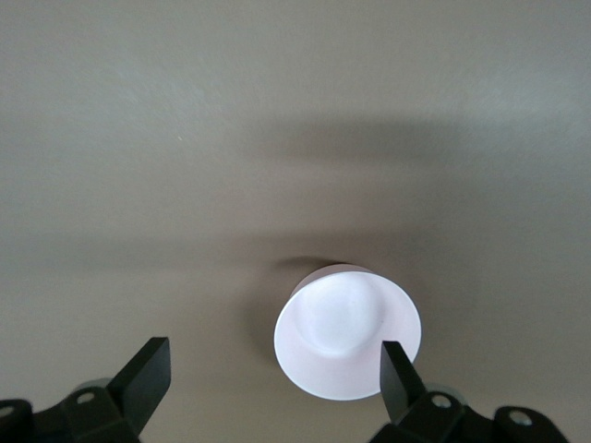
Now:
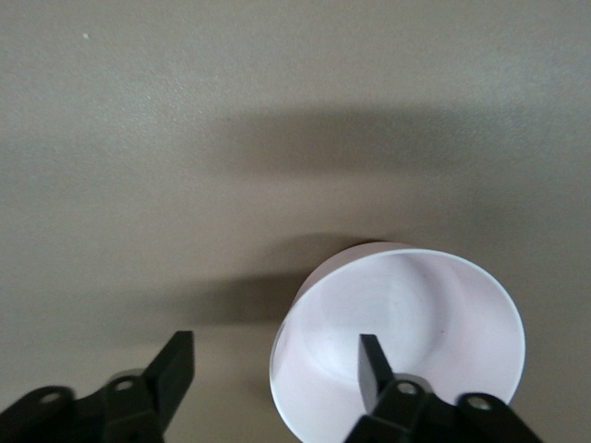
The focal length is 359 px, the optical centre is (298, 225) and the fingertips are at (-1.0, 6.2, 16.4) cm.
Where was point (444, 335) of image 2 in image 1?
[383, 323]
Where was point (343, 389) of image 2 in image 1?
[317, 354]
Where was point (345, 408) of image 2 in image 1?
[318, 363]
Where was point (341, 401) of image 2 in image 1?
[315, 361]
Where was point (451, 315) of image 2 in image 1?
[387, 312]
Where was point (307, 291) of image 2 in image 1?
[299, 291]
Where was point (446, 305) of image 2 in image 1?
[384, 305]
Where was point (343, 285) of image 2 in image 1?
[321, 289]
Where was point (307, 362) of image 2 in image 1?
[295, 335]
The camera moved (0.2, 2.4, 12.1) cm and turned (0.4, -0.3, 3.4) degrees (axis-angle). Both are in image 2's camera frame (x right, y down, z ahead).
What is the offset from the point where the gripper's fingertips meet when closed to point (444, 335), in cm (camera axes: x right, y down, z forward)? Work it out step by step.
Same point in image 1: (383, 323)
Lens distortion: small
Corrected for the turn = (383, 323) rotated by (-0.4, 0.3, -3.4) degrees = (391, 321)
Shift in x = 391 - 444 = -53 px
Pixels from centre = 391 - 298 = 93 px
Depth = (focal length * move right - pixels from centre * move ahead) / shift = (359 * 0.2 - 93 * 12.1) / (-53) = (71.8 - 1125.3) / (-53) = -1053.5 / (-53) = 19.9 cm
Right of the camera = (x - centre x) * depth / focal length = (444 - 298) * 19.9 / 359 = 8.1 cm
Down from the camera = (y - centre y) * depth / focal length = (335 - 225) * 19.9 / 359 = 6.1 cm
Offset = (right, down, depth) - fingertips = (8.1, 6.1, 19.9) - (-1.0, 6.2, 16.4) = (9.1, -0.1, 3.5) cm
Is that point where the fingertips would close? no
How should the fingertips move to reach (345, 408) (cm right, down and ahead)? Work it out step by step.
Same point in image 1: (318, 363)
Lens distortion: small
Corrected for the turn = (318, 363) rotated by (-0.4, 0.3, -3.4) degrees = (328, 364)
Shift in y = 364 - 408 = -44 px
Pixels from centre = 364 - 225 = 139 px
Depth = (focal length * move down - pixels from centre * move ahead) / shift = (359 * 2.4 - 139 * 12.1) / (-44) = (861.6 - 1681.9) / (-44) = -820.3 / (-44) = 18.6 cm
Right of the camera = (x - centre x) * depth / focal length = (345 - 298) * 18.6 / 359 = 2.4 cm
Down from the camera = (y - centre y) * depth / focal length = (408 - 225) * 18.6 / 359 = 9.5 cm
Offset = (right, down, depth) - fingertips = (2.4, 9.5, 18.6) - (-1.0, 6.2, 16.4) = (3.4, 3.3, 2.2) cm
Is that point where the fingertips would close? no
